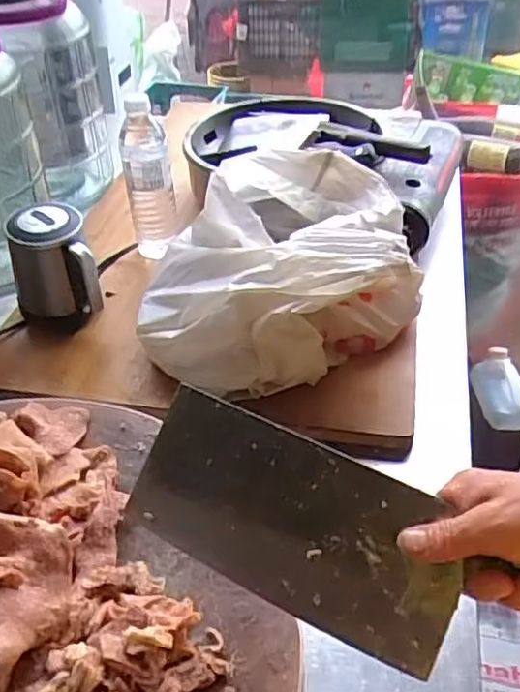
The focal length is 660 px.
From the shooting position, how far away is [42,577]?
0.433 m

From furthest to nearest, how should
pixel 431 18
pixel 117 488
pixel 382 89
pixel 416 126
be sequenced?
1. pixel 431 18
2. pixel 382 89
3. pixel 416 126
4. pixel 117 488

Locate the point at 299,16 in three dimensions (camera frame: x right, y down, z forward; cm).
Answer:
(13.2, -109.6, 218.2)

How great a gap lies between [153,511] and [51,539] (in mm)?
76

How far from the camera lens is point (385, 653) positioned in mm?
385

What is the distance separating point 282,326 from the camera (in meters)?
0.635

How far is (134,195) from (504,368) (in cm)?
108.4

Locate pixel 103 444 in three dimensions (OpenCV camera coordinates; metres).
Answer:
(-0.134, 0.084, 0.560)

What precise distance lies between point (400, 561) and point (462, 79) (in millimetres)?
1602

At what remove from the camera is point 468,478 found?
1.266ft

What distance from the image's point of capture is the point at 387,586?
15.42 inches

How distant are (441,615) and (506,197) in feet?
4.298

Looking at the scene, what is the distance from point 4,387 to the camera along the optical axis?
0.708 m

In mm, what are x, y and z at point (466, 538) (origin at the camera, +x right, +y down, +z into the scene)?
(113, 105, 360)

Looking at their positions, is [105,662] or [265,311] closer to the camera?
[105,662]

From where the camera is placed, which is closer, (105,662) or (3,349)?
(105,662)

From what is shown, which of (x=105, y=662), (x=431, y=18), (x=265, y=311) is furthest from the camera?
(x=431, y=18)

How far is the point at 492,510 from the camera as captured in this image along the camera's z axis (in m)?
0.358

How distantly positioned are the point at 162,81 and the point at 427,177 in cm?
134.5

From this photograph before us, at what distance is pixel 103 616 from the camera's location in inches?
17.49

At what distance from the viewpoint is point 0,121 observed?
0.812 meters

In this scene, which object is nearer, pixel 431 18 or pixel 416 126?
pixel 416 126

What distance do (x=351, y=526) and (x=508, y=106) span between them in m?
1.553
